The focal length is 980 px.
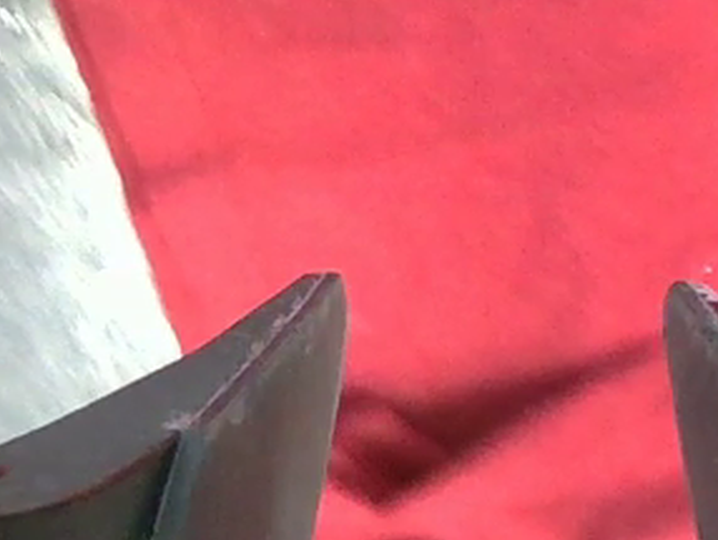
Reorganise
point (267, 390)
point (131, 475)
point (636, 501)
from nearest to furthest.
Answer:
point (131, 475)
point (267, 390)
point (636, 501)

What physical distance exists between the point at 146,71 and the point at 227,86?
0.018 metres

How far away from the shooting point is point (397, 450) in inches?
11.35

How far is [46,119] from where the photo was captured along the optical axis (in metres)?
0.237

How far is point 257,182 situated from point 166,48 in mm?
39

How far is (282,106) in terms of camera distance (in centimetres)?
24.0

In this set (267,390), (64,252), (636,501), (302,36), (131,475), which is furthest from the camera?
(636,501)

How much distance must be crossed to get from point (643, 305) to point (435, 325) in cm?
6.1

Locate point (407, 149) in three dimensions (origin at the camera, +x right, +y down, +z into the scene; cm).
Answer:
(1.3, -3.1, 24.9)

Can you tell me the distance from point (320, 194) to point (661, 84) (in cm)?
9.3

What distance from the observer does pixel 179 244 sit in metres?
0.256

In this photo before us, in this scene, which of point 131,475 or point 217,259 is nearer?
point 131,475

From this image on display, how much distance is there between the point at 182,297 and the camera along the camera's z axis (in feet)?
0.862

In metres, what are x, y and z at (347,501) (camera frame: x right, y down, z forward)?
(-0.002, 0.066, 0.292)

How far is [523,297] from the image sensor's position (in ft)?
0.894

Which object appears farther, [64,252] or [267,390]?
[64,252]

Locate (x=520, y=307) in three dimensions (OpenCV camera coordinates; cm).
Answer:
(4.5, 1.1, 27.4)

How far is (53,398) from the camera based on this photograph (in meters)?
0.273

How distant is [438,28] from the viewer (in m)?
0.234

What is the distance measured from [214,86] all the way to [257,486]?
14.6 cm

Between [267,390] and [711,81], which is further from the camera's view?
[711,81]

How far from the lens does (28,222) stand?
0.249 metres

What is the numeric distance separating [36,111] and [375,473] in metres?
0.135
